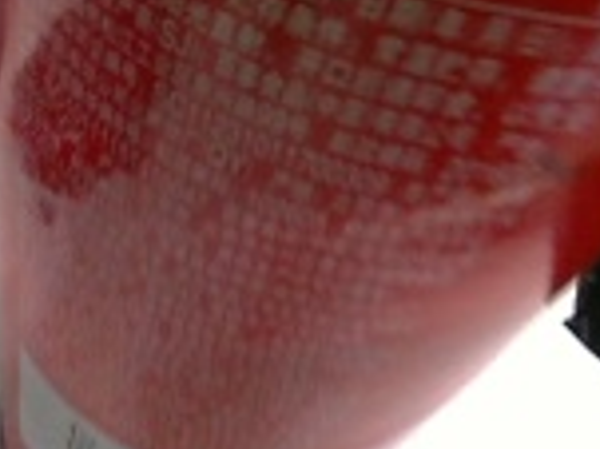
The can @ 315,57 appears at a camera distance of 0.06 meters.
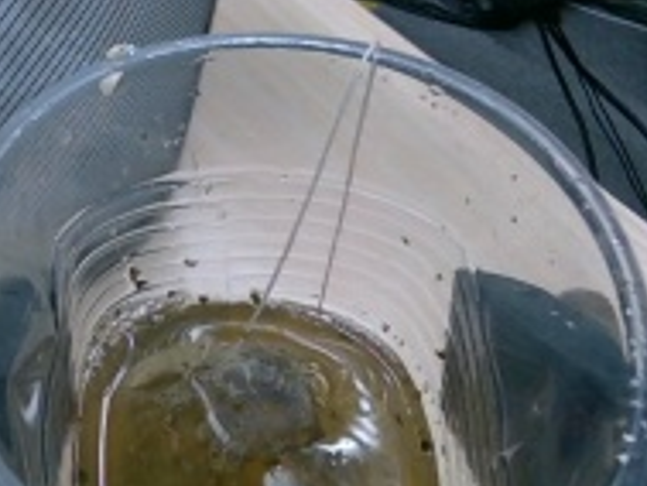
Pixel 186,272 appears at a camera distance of 0.15 meters.
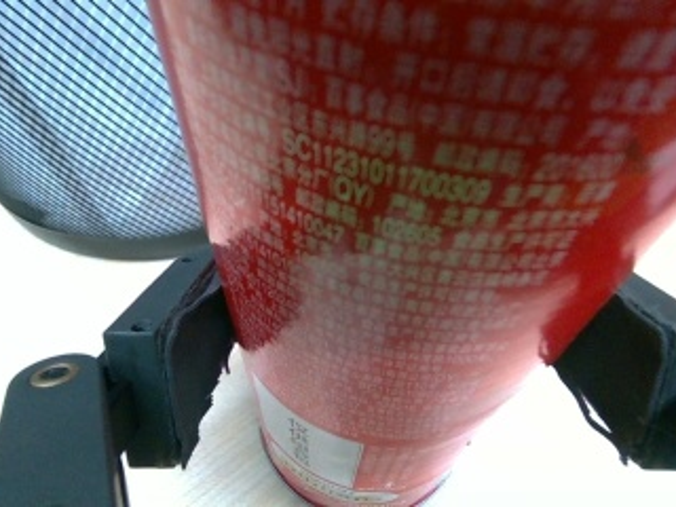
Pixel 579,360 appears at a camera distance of 0.09 meters.
